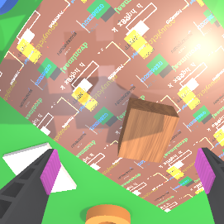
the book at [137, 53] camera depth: 12 cm.
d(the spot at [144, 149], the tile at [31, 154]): 13 cm.
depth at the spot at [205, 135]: 15 cm.
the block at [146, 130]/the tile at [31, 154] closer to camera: The block.
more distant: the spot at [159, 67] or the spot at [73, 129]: The spot at [73, 129].
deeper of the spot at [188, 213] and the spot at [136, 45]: The spot at [188, 213].
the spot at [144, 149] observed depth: 14 cm.
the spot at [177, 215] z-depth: 26 cm.
